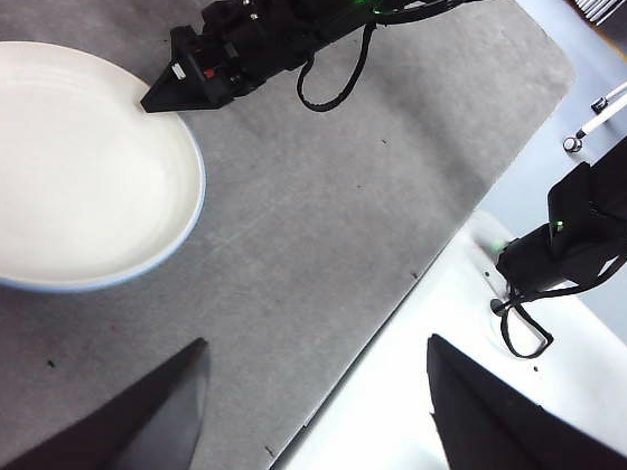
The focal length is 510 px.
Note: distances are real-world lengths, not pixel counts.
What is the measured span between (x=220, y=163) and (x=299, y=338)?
0.170m

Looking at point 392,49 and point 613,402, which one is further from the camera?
point 392,49

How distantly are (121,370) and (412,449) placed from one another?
23.7 centimetres

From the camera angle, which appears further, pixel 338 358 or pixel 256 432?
pixel 338 358

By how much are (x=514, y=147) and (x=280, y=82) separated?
34.4 cm

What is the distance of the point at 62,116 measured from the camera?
14.62 inches

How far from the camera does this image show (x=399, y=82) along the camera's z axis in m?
0.636

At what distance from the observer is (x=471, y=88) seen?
0.705 metres

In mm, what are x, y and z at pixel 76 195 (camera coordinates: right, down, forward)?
(-164, -28, 356)

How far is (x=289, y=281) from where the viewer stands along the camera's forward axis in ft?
1.434

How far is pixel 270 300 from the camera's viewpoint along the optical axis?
42.1cm

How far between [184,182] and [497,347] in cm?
34.4

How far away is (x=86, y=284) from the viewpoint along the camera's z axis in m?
0.316

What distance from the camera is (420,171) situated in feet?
1.899

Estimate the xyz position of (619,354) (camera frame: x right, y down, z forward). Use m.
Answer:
(0.355, 0.138, 0.590)

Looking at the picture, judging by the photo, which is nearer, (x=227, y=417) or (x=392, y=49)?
(x=227, y=417)

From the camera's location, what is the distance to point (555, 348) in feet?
1.795
